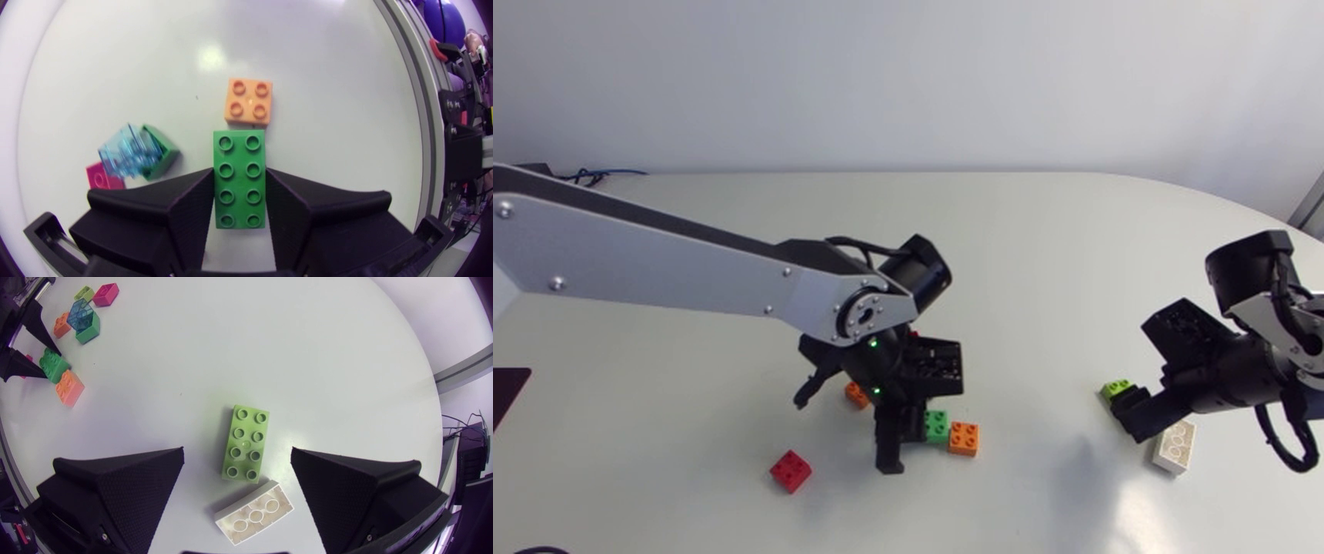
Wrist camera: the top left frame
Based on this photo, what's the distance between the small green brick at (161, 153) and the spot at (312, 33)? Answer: approximately 0.173 meters
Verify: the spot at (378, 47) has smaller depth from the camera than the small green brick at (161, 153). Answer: no
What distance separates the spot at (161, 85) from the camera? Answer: approximately 0.146 meters
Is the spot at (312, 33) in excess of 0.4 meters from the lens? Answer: no
